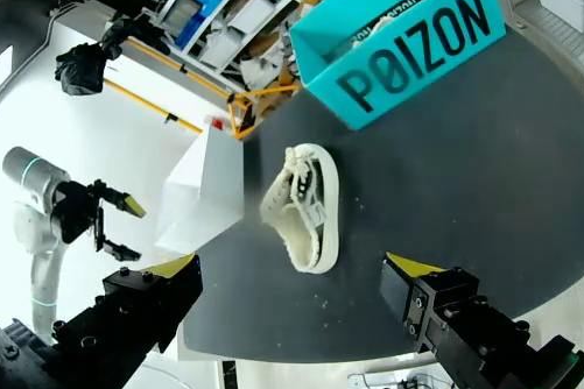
If a horizontal line sweeps down the photo from its top edge, which would it touch first, the sneaker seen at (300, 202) or the teal shoebox? -> the teal shoebox
Which has less clearance from the photo's top edge, the sneaker or the teal shoebox? -> the teal shoebox
